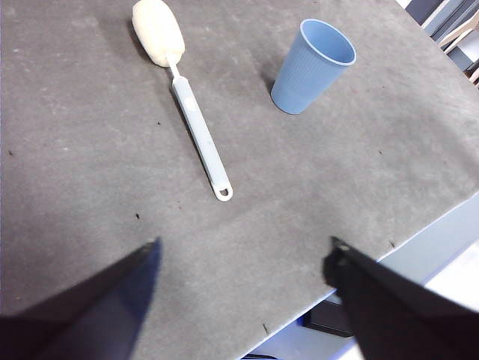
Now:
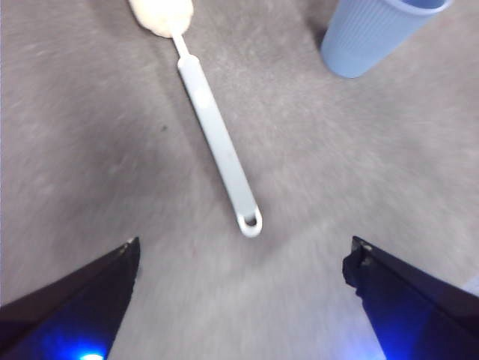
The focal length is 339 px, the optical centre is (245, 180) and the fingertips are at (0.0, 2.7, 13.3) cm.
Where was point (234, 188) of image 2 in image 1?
[212, 167]
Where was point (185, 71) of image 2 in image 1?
[177, 86]
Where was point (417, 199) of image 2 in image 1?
[340, 196]
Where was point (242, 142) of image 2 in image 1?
[217, 141]
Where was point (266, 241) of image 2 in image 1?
[234, 207]
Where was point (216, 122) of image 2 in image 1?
[200, 121]
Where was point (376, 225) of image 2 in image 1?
[313, 208]
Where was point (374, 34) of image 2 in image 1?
[310, 77]
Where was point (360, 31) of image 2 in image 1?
[300, 75]
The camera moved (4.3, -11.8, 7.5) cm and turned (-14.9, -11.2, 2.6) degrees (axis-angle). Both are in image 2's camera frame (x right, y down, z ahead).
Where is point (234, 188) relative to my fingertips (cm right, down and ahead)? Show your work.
Same point in image 1: (212, 167)
Lens distortion: small
Corrected for the turn = (212, 167) rotated by (14.9, 11.2, -2.6) degrees = (276, 76)
Shift in y = 76 - 188 = -112 px
Pixels from centre = 76 - 180 = -104 px
Depth = (focal length × move down - pixels from centre × move ahead) / shift = (339 × (-11.8) - (-104) × 7.5) / (-112) = (-4000.2 - (-780)) / (-112) = -3220.2 / (-112) = 28.8 cm
Right of the camera = (x - centre x) × depth / focal length = (234 - 245) × 28.8 / 339 = -0.9 cm
Down from the camera = (y - centre y) × depth / focal length = (188 - 180) × 28.8 / 339 = 0.7 cm
Offset = (right, down, depth) - fingertips = (-0.9, 0.7, 28.8) - (0.0, 2.7, 13.3) = (-0.9, -2.0, 15.5) cm
Between the fingers? no
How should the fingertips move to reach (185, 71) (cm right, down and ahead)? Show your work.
Same point in image 1: (177, 86)
Lens distortion: small
Corrected for the turn = (177, 86) rotated by (14.9, 11.2, -2.6) degrees = (234, -13)
Shift in y = -13 - 71 = -84 px
Pixels from centre = -13 - 180 = -193 px
Depth = (focal length × move down - pixels from centre × move ahead) / shift = (339 × (-11.8) - (-193) × 7.5) / (-84) = (-4000.2 - (-1447.5)) / (-84) = -2552.7 / (-84) = 30.4 cm
Right of the camera = (x - centre x) × depth / focal length = (185 - 245) × 30.4 / 339 = -5.4 cm
Down from the camera = (y - centre y) × depth / focal length = (71 - 180) × 30.4 / 339 = -9.8 cm
Offset = (right, down, depth) - fingertips = (-5.4, -9.8, 30.4) - (0.0, 2.7, 13.3) = (-5.4, -12.5, 17.1) cm
Between the fingers? no
